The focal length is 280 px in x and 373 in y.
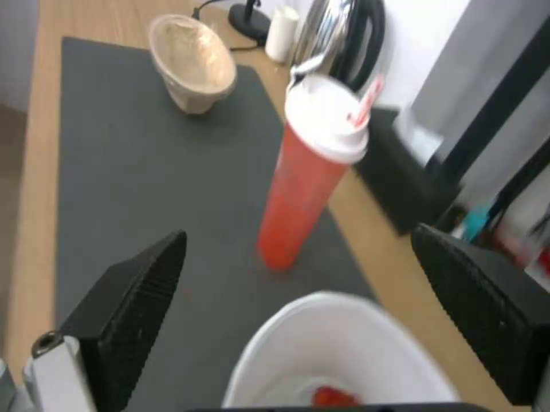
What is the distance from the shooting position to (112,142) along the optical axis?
405 mm

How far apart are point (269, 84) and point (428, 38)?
36.0 centimetres

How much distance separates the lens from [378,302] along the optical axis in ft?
1.432

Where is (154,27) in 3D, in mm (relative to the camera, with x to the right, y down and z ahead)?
(-221, -249, 499)

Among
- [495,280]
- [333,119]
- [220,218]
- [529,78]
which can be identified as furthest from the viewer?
[529,78]

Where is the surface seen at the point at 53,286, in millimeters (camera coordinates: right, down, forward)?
(-228, 60, 281)

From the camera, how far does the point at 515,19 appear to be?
569 mm

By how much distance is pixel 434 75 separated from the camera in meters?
0.599

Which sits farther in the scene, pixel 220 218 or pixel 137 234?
pixel 220 218

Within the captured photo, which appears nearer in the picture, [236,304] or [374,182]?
[236,304]

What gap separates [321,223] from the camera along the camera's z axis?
48.4 cm

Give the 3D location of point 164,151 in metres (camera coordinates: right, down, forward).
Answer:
(-0.175, -0.067, 0.433)

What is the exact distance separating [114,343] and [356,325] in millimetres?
269

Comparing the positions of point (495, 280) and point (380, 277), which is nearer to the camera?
point (495, 280)

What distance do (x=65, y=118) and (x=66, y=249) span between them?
0.580 feet

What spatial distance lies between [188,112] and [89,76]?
16.4 centimetres

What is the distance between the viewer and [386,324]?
0.970ft

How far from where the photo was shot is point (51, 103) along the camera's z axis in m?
0.400

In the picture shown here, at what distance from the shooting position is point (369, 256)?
0.488m

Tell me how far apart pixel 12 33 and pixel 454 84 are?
157.4 cm

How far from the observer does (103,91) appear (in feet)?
1.493

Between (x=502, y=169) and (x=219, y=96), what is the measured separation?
0.981 m

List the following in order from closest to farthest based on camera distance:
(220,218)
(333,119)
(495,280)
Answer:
(495,280)
(333,119)
(220,218)
